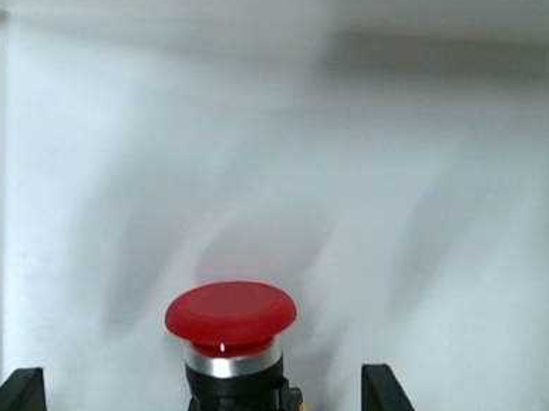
the button tip-to-tip length	4 cm.
